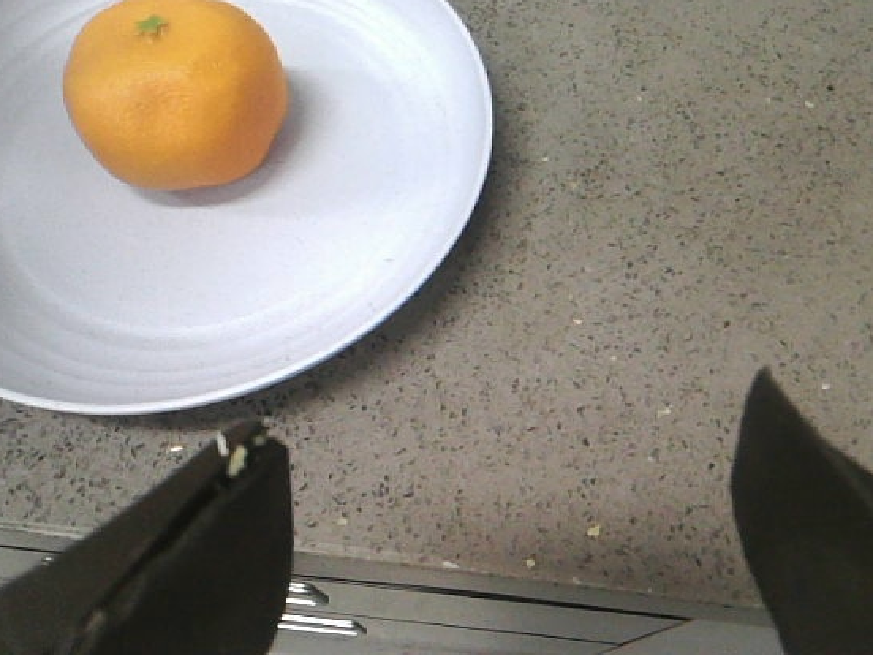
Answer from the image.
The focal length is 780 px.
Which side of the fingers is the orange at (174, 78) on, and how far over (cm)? 10.8 cm left
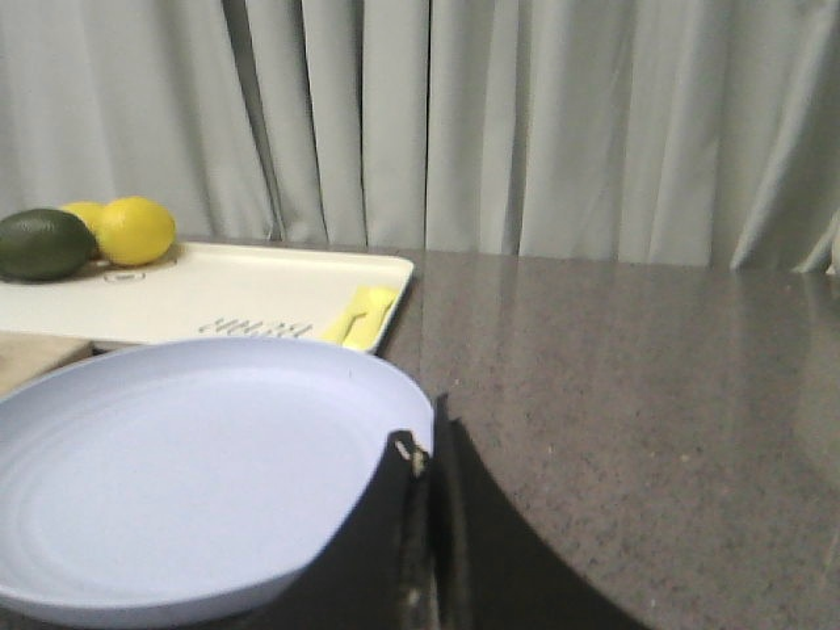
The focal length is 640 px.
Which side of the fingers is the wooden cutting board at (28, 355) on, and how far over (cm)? 25.8 cm left
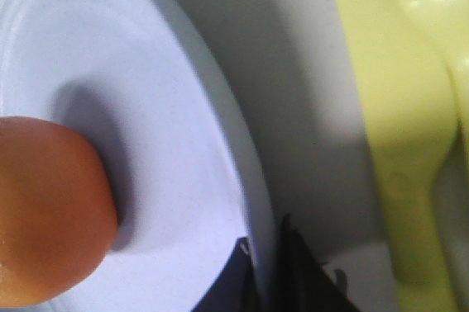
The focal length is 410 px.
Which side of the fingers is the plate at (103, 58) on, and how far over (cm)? 6.1 cm left
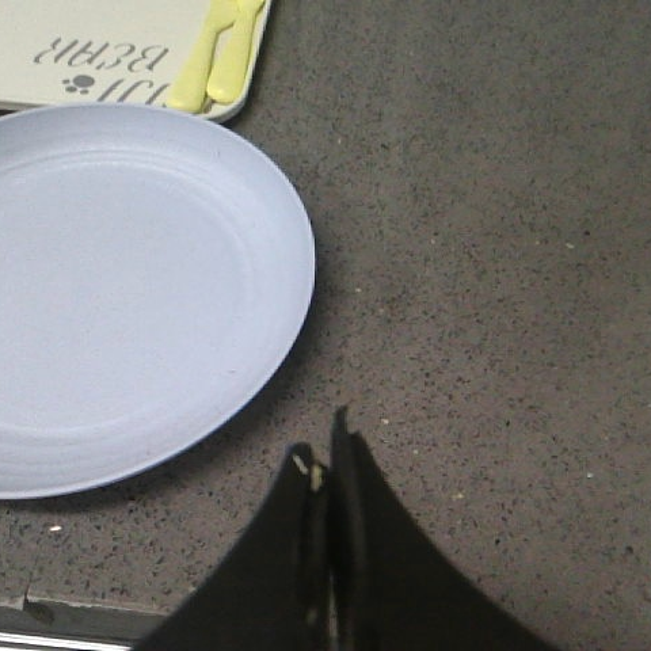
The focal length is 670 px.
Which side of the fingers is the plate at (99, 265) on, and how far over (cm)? 11.6 cm left
